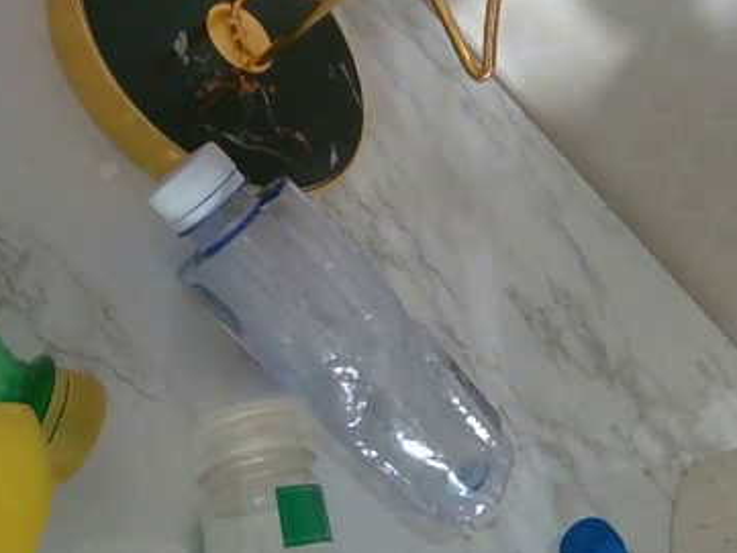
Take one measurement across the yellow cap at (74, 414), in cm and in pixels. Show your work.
Physical size: about 2.7 cm
Endpoints: (57, 478), (86, 374)
Apparent size = sqrt((86 - 57)^2 + (478 - 374)^2) = 108 px
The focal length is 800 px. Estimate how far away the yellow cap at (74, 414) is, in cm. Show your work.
Depth = focal length * physical size / apparent size = 800 * 2.7 / 108 = 20.0 cm
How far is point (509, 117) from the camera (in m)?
0.574
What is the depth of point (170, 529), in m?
0.262
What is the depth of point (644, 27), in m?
0.543
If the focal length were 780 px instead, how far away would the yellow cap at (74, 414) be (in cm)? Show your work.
Depth = focal length * physical size / apparent size = 780 * 2.7 / 108 = 19.5 cm
